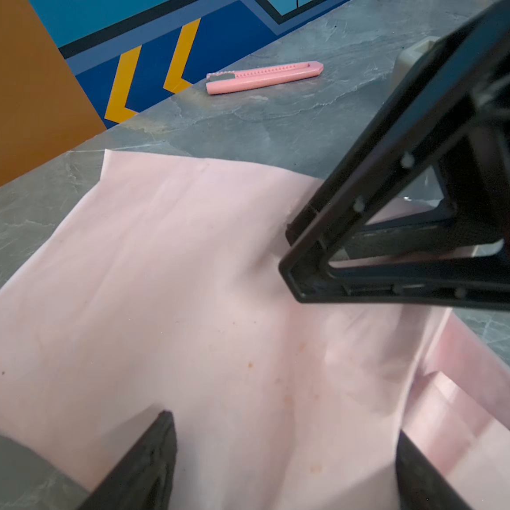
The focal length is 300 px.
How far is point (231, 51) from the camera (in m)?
0.419
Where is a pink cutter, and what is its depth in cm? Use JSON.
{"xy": [241, 80], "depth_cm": 35.4}
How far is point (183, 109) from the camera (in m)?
0.359
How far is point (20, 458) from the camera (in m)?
0.174
